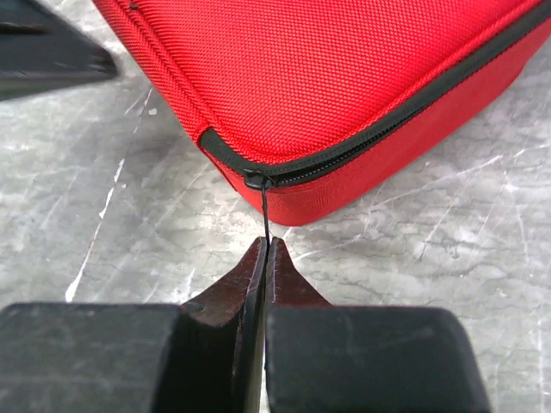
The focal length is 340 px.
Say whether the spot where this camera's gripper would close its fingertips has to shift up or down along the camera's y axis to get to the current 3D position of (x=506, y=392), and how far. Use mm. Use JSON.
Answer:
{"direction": "down", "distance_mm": 83}

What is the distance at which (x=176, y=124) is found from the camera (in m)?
0.251

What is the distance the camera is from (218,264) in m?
0.218

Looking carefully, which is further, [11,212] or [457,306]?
[11,212]

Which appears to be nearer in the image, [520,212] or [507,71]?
[507,71]

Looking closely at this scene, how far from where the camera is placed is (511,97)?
0.745ft

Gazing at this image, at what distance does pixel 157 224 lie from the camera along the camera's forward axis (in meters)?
0.231

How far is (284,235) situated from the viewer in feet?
0.717

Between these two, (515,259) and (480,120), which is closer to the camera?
(515,259)

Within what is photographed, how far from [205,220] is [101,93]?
0.141 m

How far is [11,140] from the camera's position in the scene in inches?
10.38

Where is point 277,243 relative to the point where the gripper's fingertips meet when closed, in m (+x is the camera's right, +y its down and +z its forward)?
(0.003, -0.003, -0.013)

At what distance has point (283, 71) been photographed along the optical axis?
13.4cm

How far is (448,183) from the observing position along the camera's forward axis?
21.6 centimetres

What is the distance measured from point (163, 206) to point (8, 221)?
0.390ft

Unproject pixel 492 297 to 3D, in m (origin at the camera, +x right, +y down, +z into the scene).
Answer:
(0.122, 0.054, 0.195)

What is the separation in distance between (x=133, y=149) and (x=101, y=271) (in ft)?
0.294

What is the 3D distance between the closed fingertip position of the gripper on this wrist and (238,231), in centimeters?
7.7

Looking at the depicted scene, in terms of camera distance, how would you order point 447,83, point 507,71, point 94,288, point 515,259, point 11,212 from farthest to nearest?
point 11,212
point 94,288
point 515,259
point 507,71
point 447,83

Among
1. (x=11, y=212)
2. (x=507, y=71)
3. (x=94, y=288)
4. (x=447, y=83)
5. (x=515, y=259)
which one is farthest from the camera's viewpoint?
(x=11, y=212)

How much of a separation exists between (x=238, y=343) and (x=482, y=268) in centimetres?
19.4

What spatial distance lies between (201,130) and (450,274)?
164 mm

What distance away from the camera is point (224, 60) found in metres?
0.140

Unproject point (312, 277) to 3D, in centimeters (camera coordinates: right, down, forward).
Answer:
(1.8, 4.5, 20.9)

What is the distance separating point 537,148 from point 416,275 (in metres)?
0.116

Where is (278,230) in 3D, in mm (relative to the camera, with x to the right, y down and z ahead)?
(-3, 16, 220)

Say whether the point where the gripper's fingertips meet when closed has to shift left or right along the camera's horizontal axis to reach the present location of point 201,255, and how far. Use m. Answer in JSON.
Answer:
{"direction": "left", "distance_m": 0.048}
